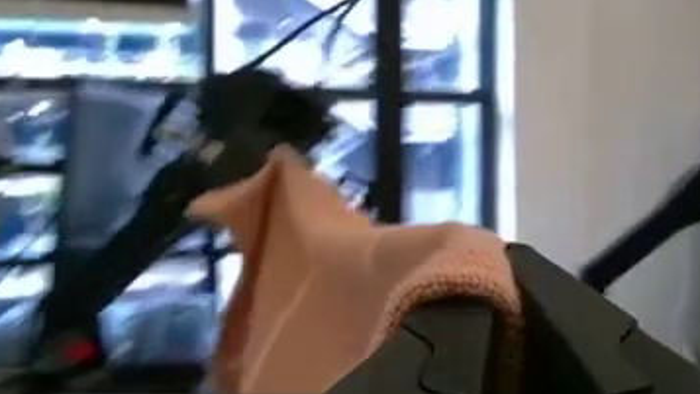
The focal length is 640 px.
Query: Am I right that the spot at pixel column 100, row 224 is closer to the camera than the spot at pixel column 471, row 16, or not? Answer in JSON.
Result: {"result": true}
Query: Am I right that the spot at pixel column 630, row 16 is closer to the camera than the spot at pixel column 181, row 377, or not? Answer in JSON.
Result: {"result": false}
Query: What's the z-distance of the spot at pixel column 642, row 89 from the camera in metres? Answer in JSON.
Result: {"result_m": 2.71}
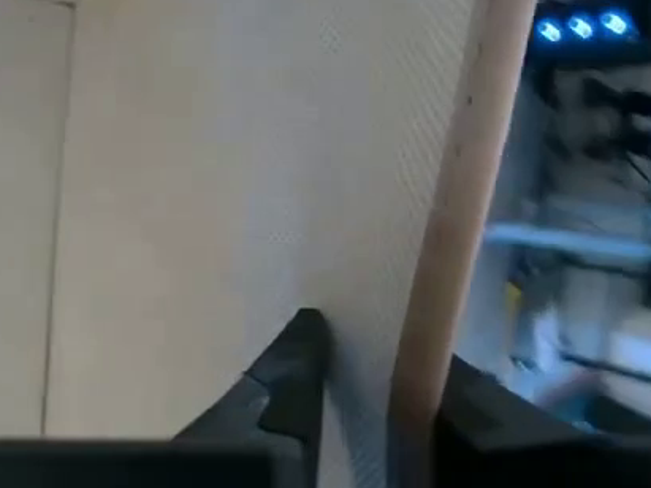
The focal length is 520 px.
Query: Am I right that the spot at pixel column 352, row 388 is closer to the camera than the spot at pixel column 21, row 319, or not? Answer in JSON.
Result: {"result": true}
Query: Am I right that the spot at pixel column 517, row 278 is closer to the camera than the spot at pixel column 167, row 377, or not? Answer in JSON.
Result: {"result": false}
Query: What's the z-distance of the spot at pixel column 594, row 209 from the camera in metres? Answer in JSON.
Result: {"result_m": 2.95}
